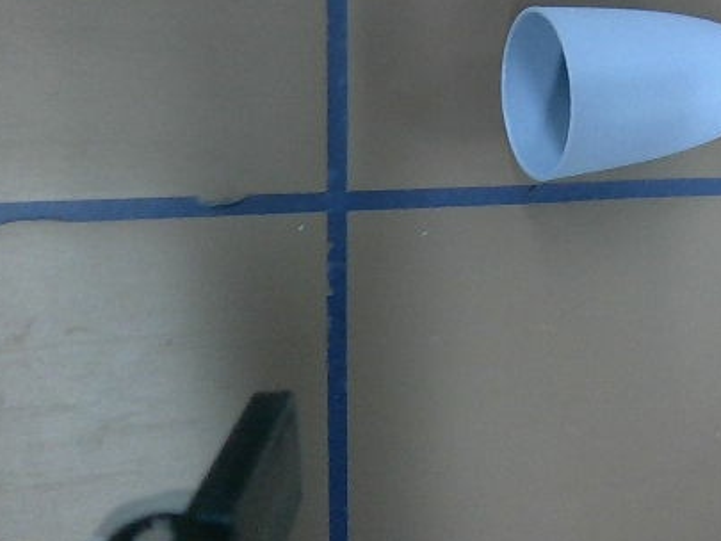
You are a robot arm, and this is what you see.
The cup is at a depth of 14 inches.
